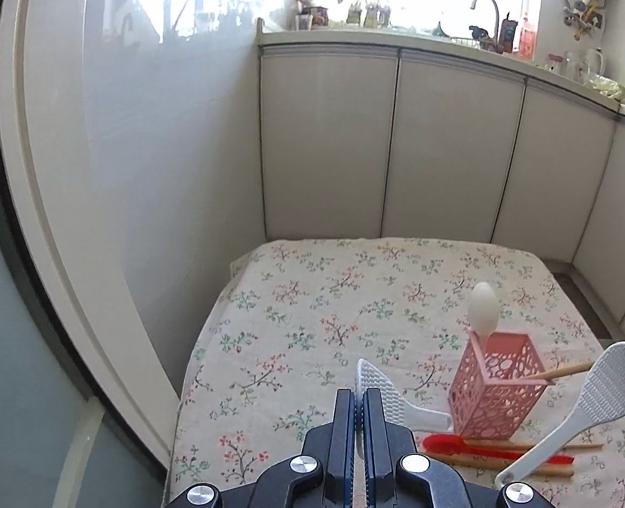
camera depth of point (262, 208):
1.139 metres.
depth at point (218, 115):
0.698 metres.
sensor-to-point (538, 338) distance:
0.414 metres.
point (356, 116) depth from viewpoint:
0.950 metres.
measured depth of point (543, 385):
0.231 metres.
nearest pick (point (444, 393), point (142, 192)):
Point (444, 393).
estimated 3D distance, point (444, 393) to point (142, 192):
0.503 metres.
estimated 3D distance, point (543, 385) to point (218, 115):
0.766 metres.
